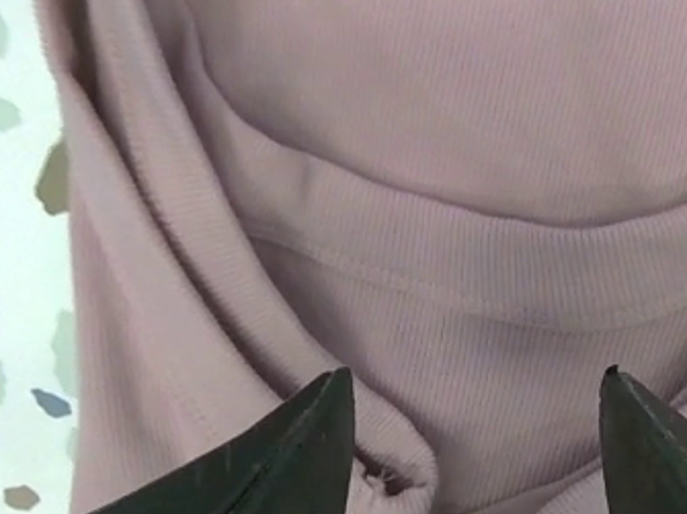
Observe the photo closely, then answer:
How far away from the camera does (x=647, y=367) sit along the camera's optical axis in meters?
0.187

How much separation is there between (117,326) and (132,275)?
0.055 feet

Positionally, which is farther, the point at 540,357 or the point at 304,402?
the point at 540,357

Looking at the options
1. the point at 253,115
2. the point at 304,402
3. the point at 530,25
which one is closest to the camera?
the point at 304,402

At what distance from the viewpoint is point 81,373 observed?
215 mm

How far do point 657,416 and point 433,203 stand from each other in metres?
0.092

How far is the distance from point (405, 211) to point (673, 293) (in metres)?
0.067

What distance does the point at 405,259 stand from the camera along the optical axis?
0.197 meters

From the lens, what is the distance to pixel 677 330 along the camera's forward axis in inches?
7.22

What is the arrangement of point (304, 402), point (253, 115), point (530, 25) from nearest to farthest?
point (304, 402) < point (530, 25) < point (253, 115)

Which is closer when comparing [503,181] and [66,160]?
[503,181]

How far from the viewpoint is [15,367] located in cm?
23.0

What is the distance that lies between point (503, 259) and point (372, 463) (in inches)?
2.43

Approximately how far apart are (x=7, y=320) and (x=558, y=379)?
14.5 centimetres

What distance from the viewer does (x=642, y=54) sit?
0.174 m

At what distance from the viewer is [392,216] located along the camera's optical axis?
0.196m

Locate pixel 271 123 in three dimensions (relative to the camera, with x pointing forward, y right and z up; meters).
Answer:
(0.199, -0.016, 0.031)

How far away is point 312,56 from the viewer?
7.59 inches

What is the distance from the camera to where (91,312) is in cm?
21.2

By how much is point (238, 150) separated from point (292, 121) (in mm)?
15

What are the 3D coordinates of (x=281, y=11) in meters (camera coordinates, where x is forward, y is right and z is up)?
(0.193, -0.013, 0.056)

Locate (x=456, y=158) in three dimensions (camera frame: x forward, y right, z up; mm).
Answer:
(189, 27, 23)

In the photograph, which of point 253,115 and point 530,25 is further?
point 253,115
